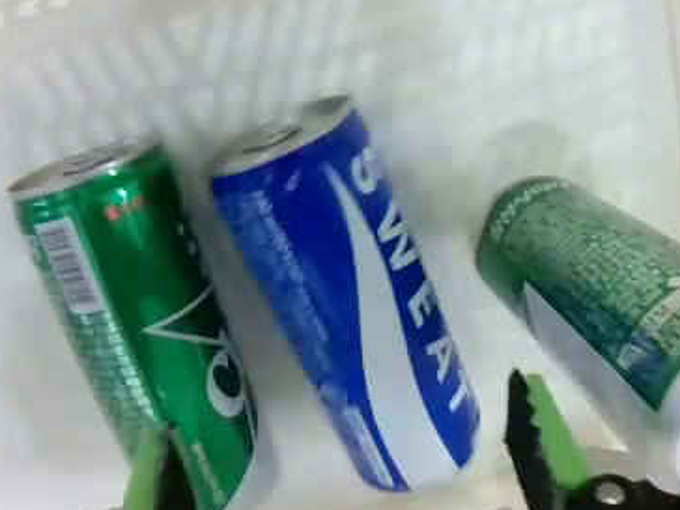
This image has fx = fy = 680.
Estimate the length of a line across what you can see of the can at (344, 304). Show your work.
Physical span ~ 4.5 cm
Edge pixels: (285, 332), (423, 269)
Apparent span = sqrt((423 - 285)**2 + (332 - 269)**2) = 152 px
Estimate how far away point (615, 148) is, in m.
0.242
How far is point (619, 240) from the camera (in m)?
0.179
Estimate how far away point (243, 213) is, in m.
0.185
